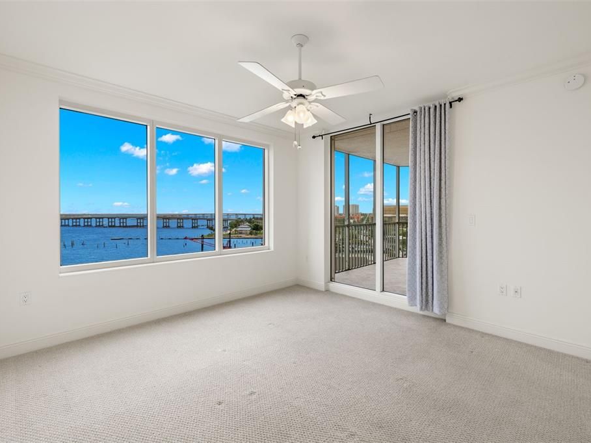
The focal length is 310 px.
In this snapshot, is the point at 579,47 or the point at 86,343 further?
the point at 86,343

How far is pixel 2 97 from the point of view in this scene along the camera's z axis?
2754 mm

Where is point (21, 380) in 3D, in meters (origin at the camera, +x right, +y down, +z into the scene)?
(-2.06, 1.20, 2.41)

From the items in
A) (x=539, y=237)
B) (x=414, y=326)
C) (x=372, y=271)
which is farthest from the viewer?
(x=372, y=271)

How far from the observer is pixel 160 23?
87.0 inches

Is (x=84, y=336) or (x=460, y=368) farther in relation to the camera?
(x=84, y=336)

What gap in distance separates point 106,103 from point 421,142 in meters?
3.48

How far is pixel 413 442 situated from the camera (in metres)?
1.68

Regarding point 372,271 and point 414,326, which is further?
point 372,271

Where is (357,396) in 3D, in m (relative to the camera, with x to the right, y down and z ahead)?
(0.43, 1.21, 2.11)

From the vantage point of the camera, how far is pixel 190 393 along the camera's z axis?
218 cm

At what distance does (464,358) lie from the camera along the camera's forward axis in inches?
103

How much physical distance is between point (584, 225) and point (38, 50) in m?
4.80

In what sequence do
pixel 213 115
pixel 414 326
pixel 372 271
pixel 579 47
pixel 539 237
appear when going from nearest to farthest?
pixel 579 47, pixel 539 237, pixel 414 326, pixel 213 115, pixel 372 271

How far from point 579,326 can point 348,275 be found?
310 centimetres

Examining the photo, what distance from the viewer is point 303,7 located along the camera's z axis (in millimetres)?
1981

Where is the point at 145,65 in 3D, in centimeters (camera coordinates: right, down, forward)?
(-134, -140, 281)

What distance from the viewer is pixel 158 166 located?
3.90 m

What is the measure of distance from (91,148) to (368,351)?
356 cm

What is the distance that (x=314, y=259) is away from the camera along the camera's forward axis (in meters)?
5.03

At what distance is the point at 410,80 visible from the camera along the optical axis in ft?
10.0

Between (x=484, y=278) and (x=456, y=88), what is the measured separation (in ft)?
6.70

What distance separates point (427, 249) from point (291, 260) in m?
2.37
